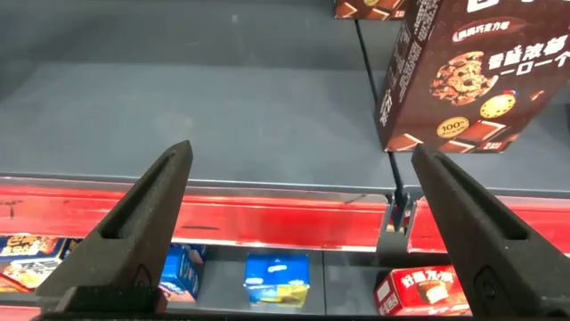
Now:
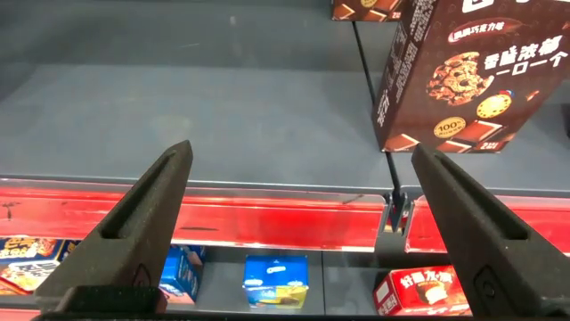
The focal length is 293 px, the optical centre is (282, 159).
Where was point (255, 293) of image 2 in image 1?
[256, 292]
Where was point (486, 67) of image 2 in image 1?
[490, 67]
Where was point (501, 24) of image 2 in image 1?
[507, 23]
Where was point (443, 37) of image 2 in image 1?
[448, 36]
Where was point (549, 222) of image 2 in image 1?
[551, 223]
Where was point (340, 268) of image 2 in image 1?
[341, 267]
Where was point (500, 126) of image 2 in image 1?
[503, 126]
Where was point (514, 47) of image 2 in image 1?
[519, 47]
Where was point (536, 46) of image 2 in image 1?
[541, 46]
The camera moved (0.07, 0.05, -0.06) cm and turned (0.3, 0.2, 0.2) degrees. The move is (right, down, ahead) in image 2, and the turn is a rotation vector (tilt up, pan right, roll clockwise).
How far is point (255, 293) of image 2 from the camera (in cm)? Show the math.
In image 1: (256, 292)
Lens distortion: small
Corrected for the turn = (256, 292) rotated by (-0.3, -0.2, -0.2) degrees = (255, 294)
Disparity in y = 294 - 293 = 1 px, too small to triangulate
Depth ~ 46.4 cm
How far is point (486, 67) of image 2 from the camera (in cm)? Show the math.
In image 1: (490, 67)
Lens distortion: small
Corrected for the turn = (490, 67) rotated by (-0.3, -0.2, -0.2) degrees = (488, 68)
Disparity in x = 488 - 486 = 2 px, too small to triangulate
Depth ~ 16.0 cm
